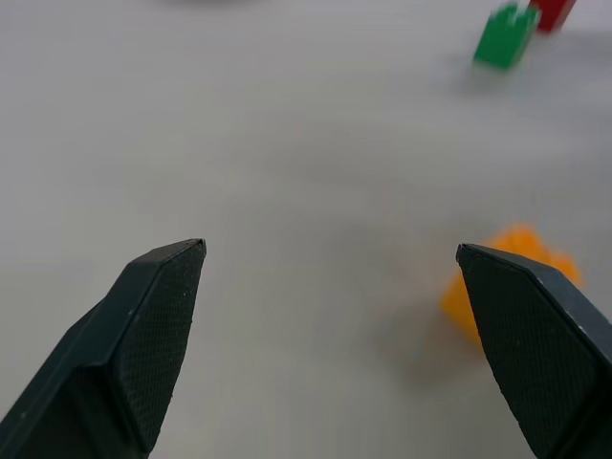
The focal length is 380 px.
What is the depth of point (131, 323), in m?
0.061
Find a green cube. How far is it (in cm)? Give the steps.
Location: (511, 26)
Edges: (485, 26), (527, 43)
Span in the image = sqrt((527 - 485)^2 + (43 - 26)^2) = 45 px
Physical span ≈ 3.6 cm
Depth = focal length * physical span / span in the image = 380 * 3.6 / 45 = 30.4 cm
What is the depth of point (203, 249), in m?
0.104
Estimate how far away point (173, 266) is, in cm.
7.8
